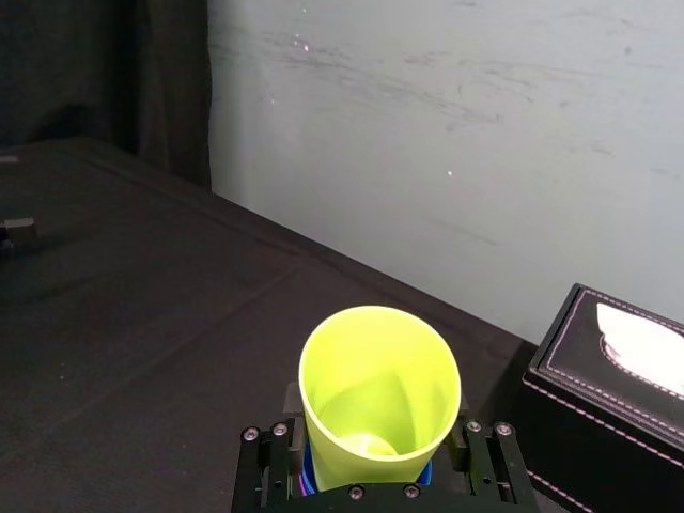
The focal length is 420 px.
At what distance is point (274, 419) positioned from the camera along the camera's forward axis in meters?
0.32

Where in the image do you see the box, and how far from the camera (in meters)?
[609,397], 0.243 meters

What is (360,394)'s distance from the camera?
19.2cm

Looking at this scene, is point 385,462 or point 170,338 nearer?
point 385,462

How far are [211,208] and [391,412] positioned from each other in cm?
47.2

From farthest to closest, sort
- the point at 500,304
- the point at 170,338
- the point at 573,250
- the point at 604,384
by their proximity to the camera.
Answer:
the point at 500,304
the point at 573,250
the point at 170,338
the point at 604,384

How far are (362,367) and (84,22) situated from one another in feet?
2.62

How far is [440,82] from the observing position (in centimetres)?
62.6

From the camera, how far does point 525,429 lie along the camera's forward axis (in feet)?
0.90

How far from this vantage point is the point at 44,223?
518mm

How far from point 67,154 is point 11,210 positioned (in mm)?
203

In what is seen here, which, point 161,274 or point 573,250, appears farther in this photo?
point 573,250

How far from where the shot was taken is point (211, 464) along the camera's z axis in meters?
0.29

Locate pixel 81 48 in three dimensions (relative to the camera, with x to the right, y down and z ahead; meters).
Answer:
(-0.444, -0.361, 0.700)

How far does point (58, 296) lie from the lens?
412 millimetres

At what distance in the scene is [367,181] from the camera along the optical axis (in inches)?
30.75

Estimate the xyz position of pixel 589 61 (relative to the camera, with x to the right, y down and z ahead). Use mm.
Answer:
(295, -245, 505)

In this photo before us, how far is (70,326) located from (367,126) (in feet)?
1.79
